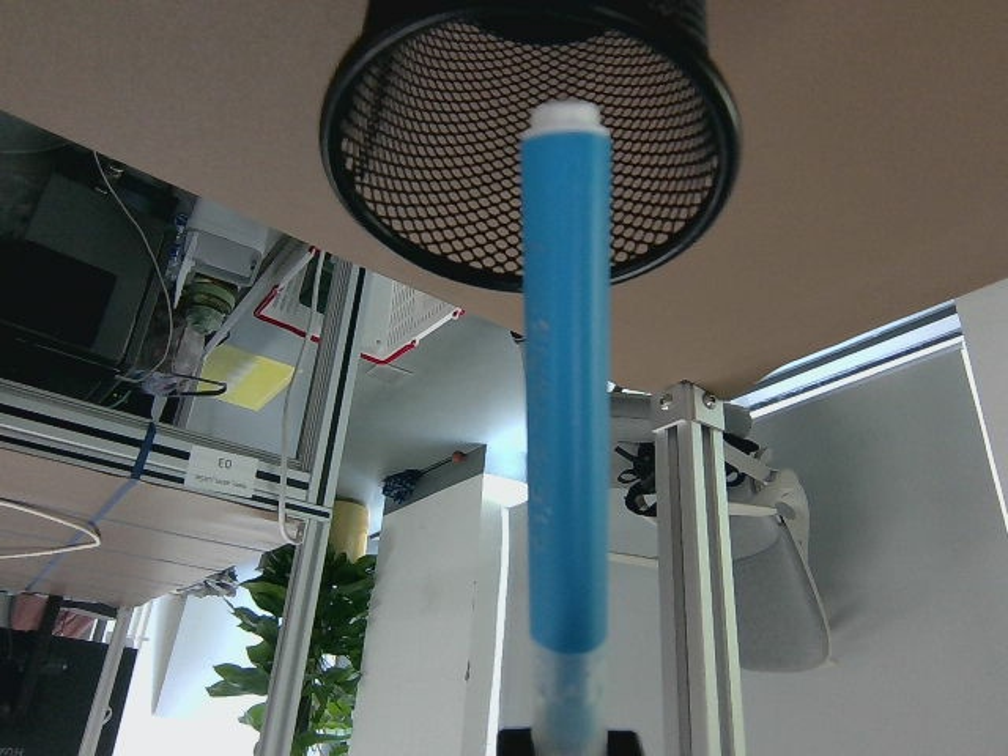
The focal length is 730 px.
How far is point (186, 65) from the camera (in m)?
0.258
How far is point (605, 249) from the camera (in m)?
0.103
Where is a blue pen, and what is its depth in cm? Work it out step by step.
Position in the image: (567, 396)
Opposite edges: (526, 428), (608, 428)
Apparent span = 608 - 526 = 82 px
Physical span ≈ 1.2 cm
Depth = focal length * physical span / apparent span = 730 * 1.2 / 82 = 10.7 cm
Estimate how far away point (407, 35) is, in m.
0.129
